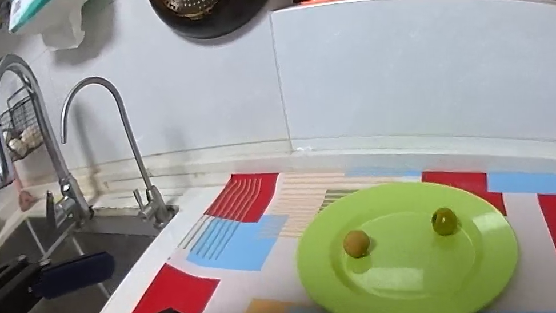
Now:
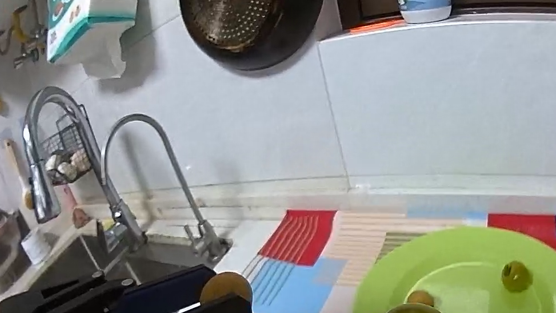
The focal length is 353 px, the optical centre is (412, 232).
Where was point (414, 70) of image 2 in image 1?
[358, 39]
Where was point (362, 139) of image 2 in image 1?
[305, 104]
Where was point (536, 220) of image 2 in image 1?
[467, 177]
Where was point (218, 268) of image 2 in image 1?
[163, 234]
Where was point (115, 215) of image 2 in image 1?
[63, 189]
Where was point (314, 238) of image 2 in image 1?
[257, 198]
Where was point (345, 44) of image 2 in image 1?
[296, 15]
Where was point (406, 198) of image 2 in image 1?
[345, 159]
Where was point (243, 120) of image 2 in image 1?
[194, 87]
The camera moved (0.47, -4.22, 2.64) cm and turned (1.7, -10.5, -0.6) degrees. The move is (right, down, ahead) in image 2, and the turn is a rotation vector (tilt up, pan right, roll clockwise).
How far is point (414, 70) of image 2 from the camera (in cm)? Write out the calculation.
Same point in image 1: (358, 39)
Lens distortion: too large to triangulate
Estimated depth ≈ 36.3 cm
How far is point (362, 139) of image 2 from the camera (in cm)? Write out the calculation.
Same point in image 1: (305, 104)
Lens distortion: too large to triangulate
Estimated depth ≈ 43.2 cm
